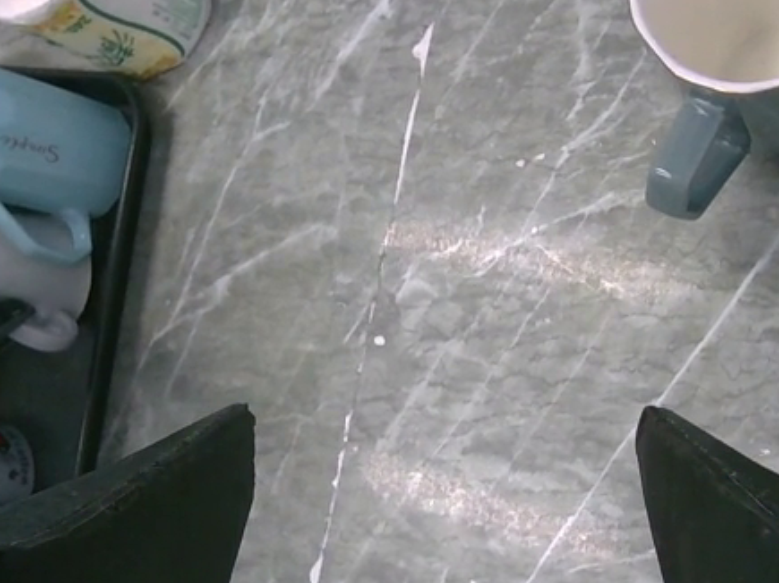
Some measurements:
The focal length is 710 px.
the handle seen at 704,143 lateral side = Right.
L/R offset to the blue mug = Left: 265 mm.
